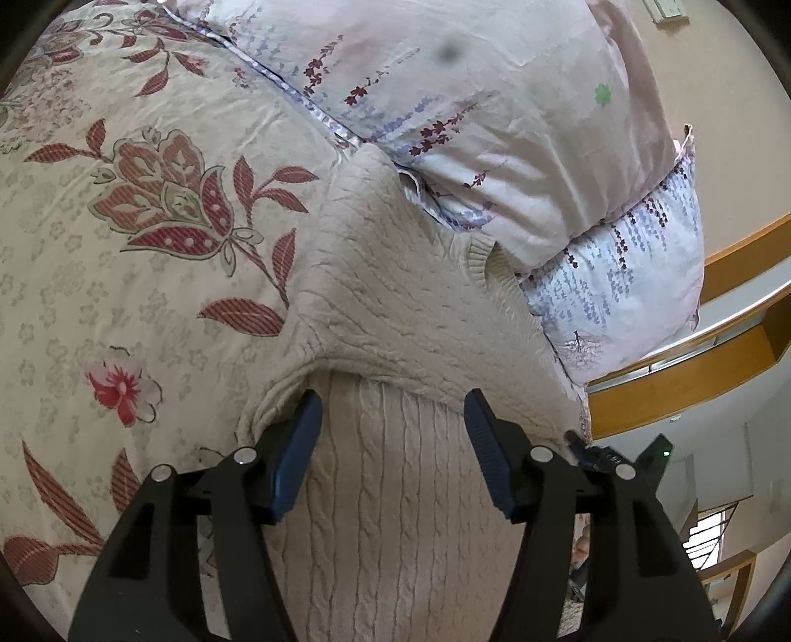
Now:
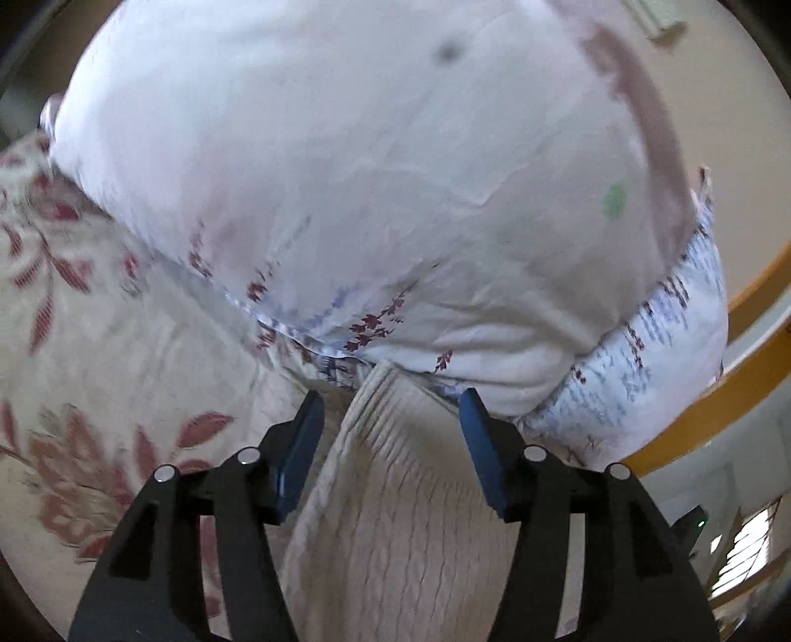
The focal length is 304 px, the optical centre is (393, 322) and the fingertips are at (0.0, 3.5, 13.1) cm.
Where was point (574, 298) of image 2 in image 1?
[574, 157]
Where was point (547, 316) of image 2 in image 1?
[556, 162]
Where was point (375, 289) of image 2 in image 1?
[448, 103]
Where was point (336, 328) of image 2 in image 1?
[410, 130]
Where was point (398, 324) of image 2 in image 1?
[456, 134]
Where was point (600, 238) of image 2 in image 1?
[593, 113]
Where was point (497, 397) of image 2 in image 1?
[512, 233]
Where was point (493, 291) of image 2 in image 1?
[522, 123]
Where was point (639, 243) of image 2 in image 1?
[622, 136]
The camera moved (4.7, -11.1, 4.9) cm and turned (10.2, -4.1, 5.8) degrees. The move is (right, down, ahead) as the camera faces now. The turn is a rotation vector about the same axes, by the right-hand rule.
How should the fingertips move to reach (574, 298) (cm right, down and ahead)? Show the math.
In image 1: (574, 157)
Lens distortion: too large to triangulate
Estimated depth: about 17.0 cm
Right of the camera: about 11.6 cm
Down from the camera: about -1.6 cm
From the fingertips = (right, down, depth) - fingertips = (11.6, -1.6, 17.0) - (0.0, 3.5, 13.1) = (11.6, -5.1, 3.9) cm
Between the fingers? no
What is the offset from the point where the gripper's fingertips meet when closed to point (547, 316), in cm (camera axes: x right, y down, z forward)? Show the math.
In image 1: (556, 162)
Lens distortion: too large to triangulate
Estimated depth: about 17.7 cm
Right of the camera: about 9.9 cm
Down from the camera: about -0.4 cm
From the fingertips = (right, down, depth) - fingertips = (9.9, -0.4, 17.7) - (0.0, 3.5, 13.1) = (9.9, -3.9, 4.6) cm
Between the fingers? no
